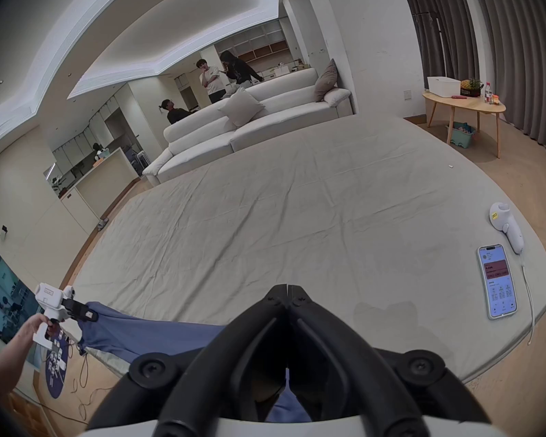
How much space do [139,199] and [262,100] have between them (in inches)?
70.81

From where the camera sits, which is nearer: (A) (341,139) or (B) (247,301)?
(B) (247,301)

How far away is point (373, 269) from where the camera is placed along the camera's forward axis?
33.2 centimetres

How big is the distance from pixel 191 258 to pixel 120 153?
191.05 inches

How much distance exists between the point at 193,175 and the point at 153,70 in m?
5.794

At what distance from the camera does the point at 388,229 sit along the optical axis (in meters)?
0.374

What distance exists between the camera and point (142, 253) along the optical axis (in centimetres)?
66.3

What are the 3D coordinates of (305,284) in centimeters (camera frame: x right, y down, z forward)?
(6.2, 13.1, 37.0)

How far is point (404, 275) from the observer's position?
29.7cm

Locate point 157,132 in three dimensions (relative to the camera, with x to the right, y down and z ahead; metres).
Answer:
(-3.140, -2.247, 4.358)

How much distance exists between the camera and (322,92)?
172.3cm

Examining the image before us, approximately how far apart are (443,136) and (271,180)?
1.804m

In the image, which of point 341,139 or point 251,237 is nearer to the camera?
point 251,237

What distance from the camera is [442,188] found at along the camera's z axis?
1.222ft

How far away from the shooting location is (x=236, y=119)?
2.114 m

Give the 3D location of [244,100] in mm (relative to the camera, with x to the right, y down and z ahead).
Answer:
(-354, -1392, 2025)

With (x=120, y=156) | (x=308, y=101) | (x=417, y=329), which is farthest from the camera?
(x=120, y=156)

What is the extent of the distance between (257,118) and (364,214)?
2138 millimetres

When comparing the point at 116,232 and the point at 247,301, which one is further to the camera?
the point at 116,232

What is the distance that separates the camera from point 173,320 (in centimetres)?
40.2

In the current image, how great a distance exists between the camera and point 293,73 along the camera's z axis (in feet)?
6.480

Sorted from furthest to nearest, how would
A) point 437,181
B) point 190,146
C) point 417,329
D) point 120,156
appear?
point 120,156, point 190,146, point 437,181, point 417,329

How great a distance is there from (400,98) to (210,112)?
89.43 inches
